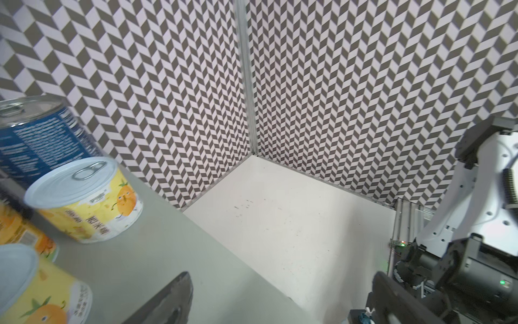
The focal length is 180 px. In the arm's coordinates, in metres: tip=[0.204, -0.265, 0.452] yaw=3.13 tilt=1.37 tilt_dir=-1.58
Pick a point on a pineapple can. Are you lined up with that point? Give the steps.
Pineapple can: pixel (83, 196)
Where the gripper would land if lowered vertically: below the image
Error right in the image ≈ -0.192 m
Error up in the image ≈ 0.090 m
Image right, in the arm's axes = (cos(yaw), sin(yaw)) = (cos(3.13), sin(3.13)) = (-1.000, 0.012)
Image up, in the arm's axes = (-sin(yaw), cos(yaw)) = (-0.012, -1.000)
Move = error right * image right + error up * image up = -0.192 * (-1.000, 0.012) + 0.090 * (-0.012, -1.000) = (0.191, -0.092) m
Target = tip + move = (0.204, -0.265) + (0.191, -0.092) = (0.395, -0.357) m
Distance to move = sqrt(0.191^2 + (-0.092)^2) = 0.212 m
Lined up (within 0.02 m)? 0.212 >= 0.02, so no
